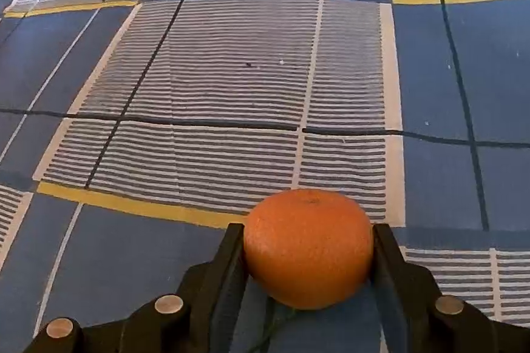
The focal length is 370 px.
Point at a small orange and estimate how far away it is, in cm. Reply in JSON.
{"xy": [307, 240], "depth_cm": 9.9}
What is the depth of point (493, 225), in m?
0.128
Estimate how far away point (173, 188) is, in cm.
14.5
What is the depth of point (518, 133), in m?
0.154
